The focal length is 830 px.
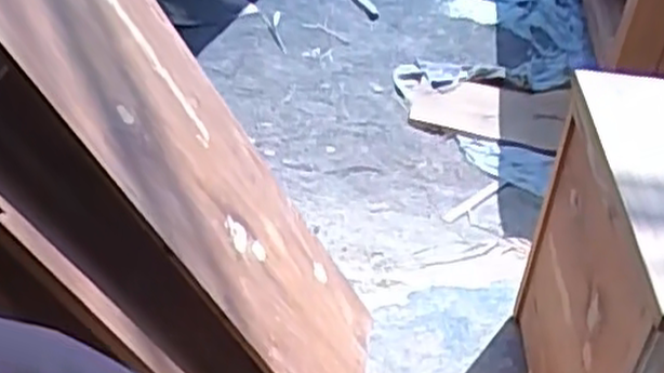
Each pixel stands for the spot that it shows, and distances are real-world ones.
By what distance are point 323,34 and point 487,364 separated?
1.19 meters

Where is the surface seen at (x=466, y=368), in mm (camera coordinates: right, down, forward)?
(173, 233, 1036)

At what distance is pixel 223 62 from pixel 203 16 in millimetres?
179

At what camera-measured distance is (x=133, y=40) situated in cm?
84.1

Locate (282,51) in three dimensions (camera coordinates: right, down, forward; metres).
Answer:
(-0.115, -0.326, 2.075)

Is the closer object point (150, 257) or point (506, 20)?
point (150, 257)

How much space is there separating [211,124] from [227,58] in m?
1.02

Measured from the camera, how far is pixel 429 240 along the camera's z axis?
4.545 feet

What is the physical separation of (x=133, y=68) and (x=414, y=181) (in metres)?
0.84

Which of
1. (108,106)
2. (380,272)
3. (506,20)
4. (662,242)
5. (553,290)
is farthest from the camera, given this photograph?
(506,20)

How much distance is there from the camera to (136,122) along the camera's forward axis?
31.48 inches

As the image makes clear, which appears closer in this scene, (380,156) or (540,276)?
(540,276)

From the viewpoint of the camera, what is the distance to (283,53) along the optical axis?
207.6 centimetres

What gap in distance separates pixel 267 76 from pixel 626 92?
1.20 metres

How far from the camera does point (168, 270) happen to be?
2.555 feet

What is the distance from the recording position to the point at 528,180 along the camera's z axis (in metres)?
1.62

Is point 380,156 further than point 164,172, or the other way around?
point 380,156

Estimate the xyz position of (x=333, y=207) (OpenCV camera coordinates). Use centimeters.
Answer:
(0.5, 3.9, 150.2)

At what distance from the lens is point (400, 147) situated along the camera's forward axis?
1637 millimetres

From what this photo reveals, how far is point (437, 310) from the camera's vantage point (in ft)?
3.67

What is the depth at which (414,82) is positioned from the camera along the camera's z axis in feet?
6.03

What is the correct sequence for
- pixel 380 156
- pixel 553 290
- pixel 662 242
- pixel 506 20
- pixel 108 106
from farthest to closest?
pixel 506 20 → pixel 380 156 → pixel 553 290 → pixel 108 106 → pixel 662 242

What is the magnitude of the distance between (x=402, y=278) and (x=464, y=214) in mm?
233
